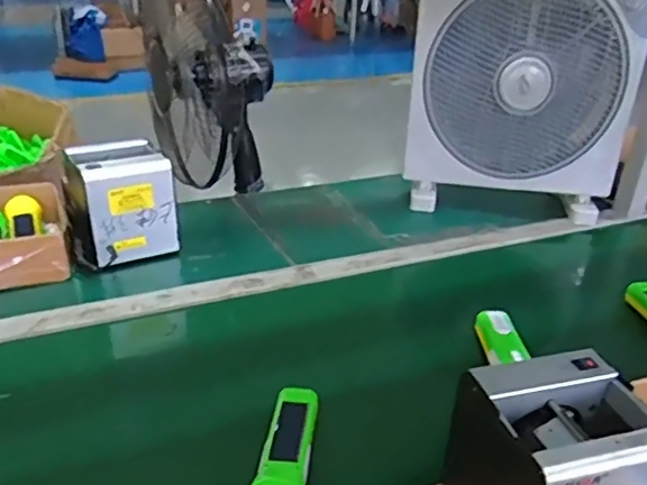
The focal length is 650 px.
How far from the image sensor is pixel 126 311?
0.843 metres

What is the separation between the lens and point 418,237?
1.033 metres

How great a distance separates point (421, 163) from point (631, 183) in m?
0.370

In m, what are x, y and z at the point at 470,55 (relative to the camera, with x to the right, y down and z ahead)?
(0.234, -0.292, 1.057)

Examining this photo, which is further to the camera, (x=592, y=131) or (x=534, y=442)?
(x=592, y=131)

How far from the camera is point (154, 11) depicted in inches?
49.17

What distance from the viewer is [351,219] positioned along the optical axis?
3.705 ft

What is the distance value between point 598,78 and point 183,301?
72.7cm

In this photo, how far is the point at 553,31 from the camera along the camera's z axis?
1.027 m

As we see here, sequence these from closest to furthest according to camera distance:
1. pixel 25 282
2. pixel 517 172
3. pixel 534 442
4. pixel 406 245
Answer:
pixel 534 442 → pixel 25 282 → pixel 406 245 → pixel 517 172

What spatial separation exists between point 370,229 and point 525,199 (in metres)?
0.285

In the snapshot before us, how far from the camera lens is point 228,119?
123.5 cm

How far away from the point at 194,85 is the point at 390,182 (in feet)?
1.333

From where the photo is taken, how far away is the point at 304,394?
0.661 m

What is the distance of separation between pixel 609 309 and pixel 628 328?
4.4 cm

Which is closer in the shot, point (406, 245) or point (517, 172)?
point (406, 245)

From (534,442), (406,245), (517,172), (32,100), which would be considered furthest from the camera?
(32,100)

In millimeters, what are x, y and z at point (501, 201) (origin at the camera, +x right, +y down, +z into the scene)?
(313, -69, 1141)

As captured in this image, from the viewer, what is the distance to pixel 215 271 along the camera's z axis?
0.937m

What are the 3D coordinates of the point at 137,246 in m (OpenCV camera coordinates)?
(-0.266, 0.008, 0.935)

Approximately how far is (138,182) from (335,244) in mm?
316

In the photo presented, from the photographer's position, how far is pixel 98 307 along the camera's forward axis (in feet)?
2.784

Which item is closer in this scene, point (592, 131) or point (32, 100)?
point (592, 131)
